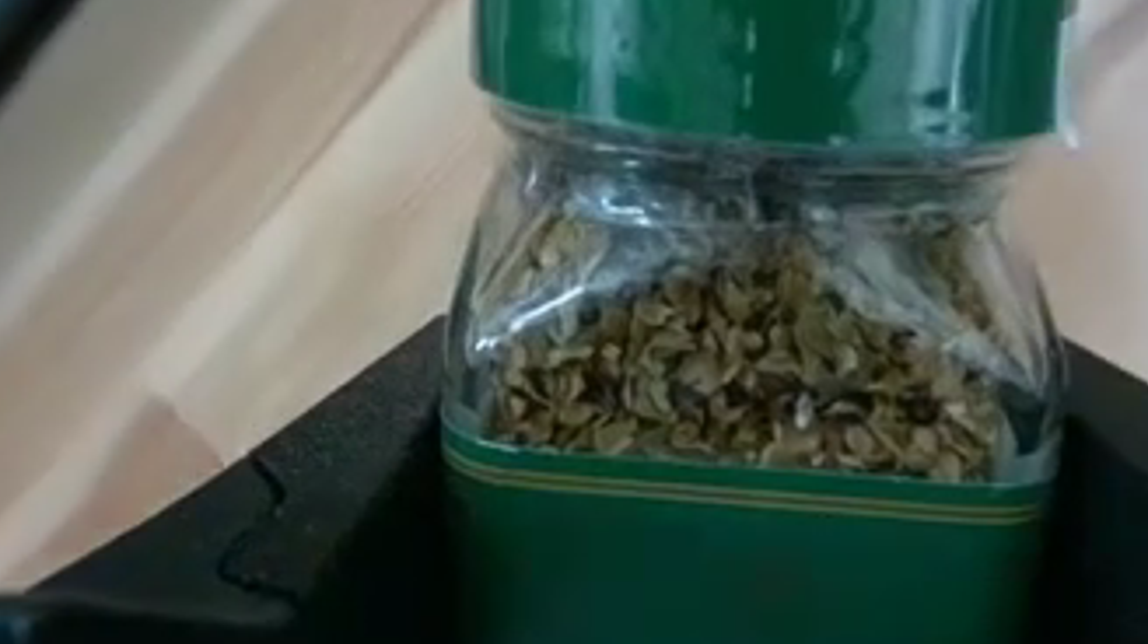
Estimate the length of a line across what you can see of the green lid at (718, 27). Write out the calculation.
True span ≈ 3.8 cm
Edges: (473, 15), (1060, 44)
Span in the image = √((1060 − 473)² + (44 − 15)²) = 588 px
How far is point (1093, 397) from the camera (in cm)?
8.3
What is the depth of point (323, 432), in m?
0.079
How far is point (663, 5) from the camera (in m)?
0.067
